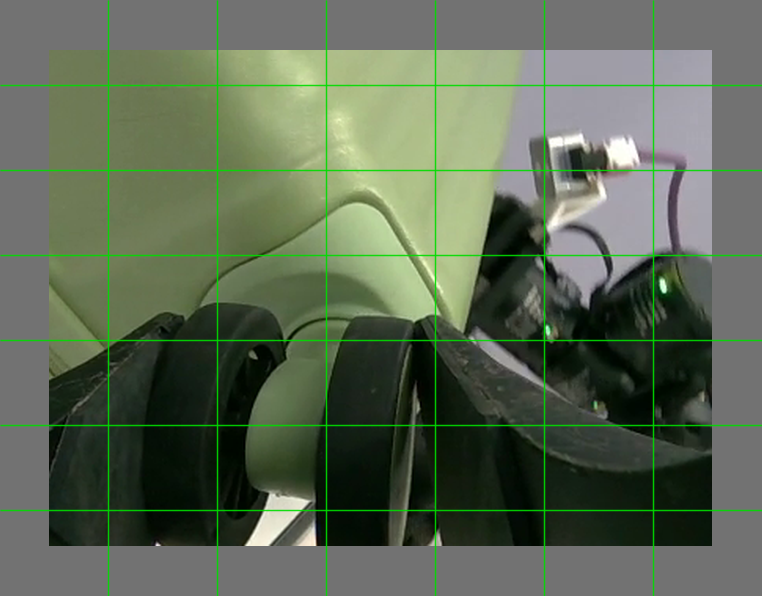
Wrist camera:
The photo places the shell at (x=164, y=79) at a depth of 14.2 centimeters.
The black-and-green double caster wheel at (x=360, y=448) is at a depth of 10.7 centimeters.
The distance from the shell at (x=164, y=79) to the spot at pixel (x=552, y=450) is 12.3 centimeters.
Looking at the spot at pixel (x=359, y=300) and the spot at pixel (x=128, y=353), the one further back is the spot at pixel (x=359, y=300).
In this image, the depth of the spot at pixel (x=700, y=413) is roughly 41.1 centimeters.
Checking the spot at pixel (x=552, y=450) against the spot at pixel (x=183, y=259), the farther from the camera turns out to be the spot at pixel (x=183, y=259).
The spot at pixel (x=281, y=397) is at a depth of 12.1 centimeters.
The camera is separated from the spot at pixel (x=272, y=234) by 15.9 centimeters.
